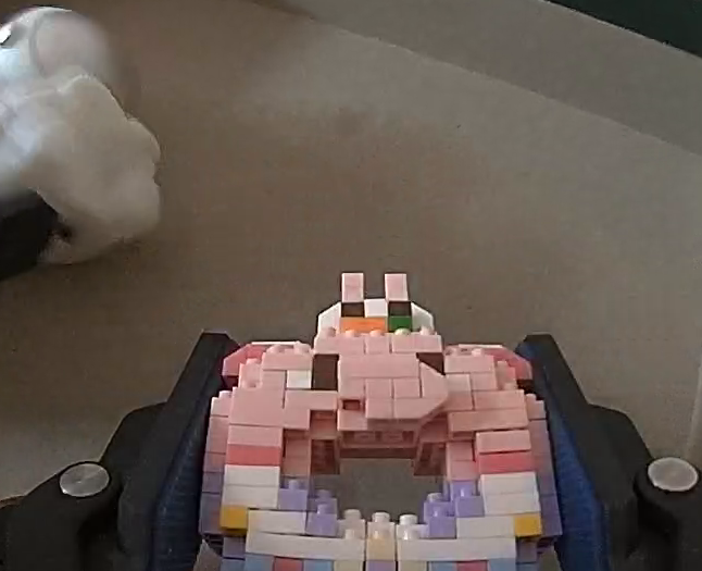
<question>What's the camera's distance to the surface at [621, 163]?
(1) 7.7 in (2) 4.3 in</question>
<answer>1</answer>
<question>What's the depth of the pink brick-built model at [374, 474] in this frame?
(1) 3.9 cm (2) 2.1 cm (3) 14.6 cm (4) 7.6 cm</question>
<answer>3</answer>
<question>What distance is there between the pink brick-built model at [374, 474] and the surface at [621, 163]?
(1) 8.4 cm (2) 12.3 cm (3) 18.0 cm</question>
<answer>2</answer>
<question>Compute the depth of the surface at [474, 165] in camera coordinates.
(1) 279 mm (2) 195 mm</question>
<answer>2</answer>
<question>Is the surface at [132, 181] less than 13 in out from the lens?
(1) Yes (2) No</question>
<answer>1</answer>
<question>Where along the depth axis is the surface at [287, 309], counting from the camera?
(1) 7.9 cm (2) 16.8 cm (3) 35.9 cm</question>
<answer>2</answer>
